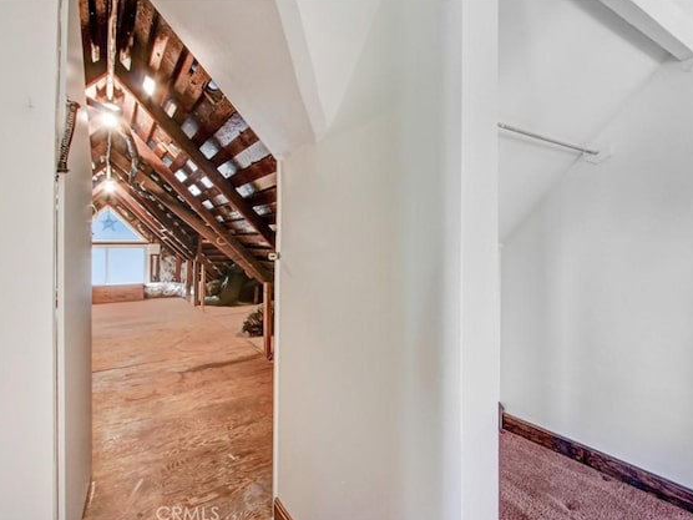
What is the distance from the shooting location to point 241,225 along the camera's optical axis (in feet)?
10.7

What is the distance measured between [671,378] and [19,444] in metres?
2.15

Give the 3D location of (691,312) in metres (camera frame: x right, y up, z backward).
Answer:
(1.37, -0.21, -1.36)

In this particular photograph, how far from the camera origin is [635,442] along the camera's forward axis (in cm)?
154

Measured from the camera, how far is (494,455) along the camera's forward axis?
70 centimetres

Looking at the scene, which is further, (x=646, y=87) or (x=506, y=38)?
(x=646, y=87)

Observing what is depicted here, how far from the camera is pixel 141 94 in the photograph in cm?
224

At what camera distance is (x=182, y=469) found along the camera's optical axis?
5.60 ft

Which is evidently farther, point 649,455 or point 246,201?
point 246,201

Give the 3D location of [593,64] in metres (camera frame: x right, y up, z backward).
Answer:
(0.92, 0.72, -1.26)

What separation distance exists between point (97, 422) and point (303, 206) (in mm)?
2055

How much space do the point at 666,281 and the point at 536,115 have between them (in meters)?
0.88

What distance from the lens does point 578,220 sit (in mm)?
1686

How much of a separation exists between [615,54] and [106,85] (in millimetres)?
2823

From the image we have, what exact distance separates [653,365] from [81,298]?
2.31 m

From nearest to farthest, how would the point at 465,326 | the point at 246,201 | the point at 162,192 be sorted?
the point at 465,326 < the point at 246,201 < the point at 162,192

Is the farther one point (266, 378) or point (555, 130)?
point (266, 378)

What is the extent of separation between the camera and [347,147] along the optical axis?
0.93 m

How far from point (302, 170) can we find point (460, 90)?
2.13ft

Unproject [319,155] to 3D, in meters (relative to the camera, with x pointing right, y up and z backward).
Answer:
(-0.08, 0.32, -1.07)

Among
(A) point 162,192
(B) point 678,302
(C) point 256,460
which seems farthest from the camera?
(A) point 162,192

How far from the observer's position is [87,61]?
1997 mm

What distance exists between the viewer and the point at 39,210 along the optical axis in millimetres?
740
